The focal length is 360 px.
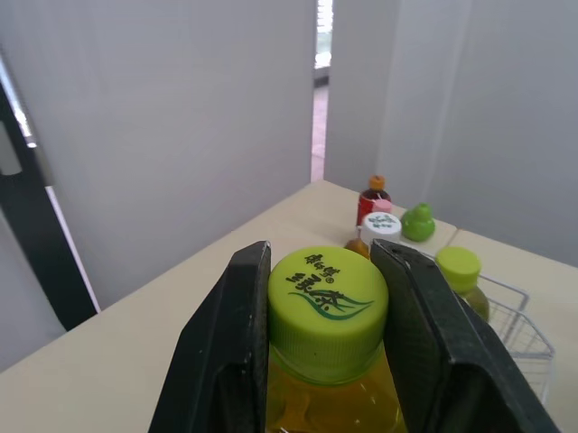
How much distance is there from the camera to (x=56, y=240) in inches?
24.21

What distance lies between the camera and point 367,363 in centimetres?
8.0

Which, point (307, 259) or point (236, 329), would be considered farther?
point (307, 259)

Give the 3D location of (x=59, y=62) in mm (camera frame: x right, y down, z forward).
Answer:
(-350, -234, 533)

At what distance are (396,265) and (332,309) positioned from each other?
0.017 meters

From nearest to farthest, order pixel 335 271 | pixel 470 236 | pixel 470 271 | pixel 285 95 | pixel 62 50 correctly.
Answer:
pixel 335 271 → pixel 470 271 → pixel 62 50 → pixel 470 236 → pixel 285 95

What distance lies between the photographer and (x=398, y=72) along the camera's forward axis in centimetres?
89.1

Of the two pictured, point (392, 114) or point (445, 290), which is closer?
point (445, 290)

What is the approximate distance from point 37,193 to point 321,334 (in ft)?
2.097

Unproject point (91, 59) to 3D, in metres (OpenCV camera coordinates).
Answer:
(-0.319, -0.252, 0.565)

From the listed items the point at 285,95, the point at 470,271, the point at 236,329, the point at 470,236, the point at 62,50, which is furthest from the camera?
the point at 285,95

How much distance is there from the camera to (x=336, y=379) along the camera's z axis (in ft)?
0.258

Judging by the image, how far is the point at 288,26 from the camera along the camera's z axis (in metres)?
0.846

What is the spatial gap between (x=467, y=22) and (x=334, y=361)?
1.178 meters

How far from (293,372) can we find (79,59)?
25.22 inches

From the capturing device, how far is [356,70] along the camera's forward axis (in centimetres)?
92.9

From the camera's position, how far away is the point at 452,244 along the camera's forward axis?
28.13 inches

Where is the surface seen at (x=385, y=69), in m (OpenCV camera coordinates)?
(0.236, -0.364, 0.876)

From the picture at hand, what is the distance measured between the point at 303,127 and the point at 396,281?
0.991 metres

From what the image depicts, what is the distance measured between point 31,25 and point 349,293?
0.625m

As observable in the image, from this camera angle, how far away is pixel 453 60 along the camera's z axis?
104.6cm

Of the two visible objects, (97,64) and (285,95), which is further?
(285,95)

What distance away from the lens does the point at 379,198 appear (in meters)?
0.647
